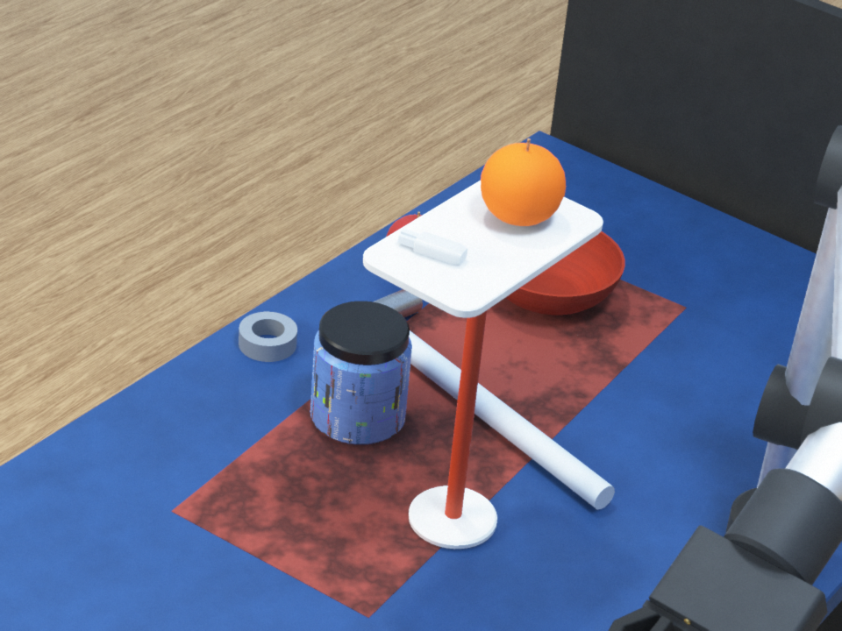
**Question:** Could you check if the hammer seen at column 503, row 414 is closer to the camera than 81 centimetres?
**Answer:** no

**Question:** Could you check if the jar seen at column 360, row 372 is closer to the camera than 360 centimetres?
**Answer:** yes

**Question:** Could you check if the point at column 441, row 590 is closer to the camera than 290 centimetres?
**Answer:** yes

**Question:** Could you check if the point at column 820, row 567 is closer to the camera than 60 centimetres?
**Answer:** no

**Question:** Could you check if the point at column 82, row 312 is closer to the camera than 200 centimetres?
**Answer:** no

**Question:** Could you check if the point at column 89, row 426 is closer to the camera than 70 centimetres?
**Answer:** no

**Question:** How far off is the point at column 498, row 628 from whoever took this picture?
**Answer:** about 157 centimetres

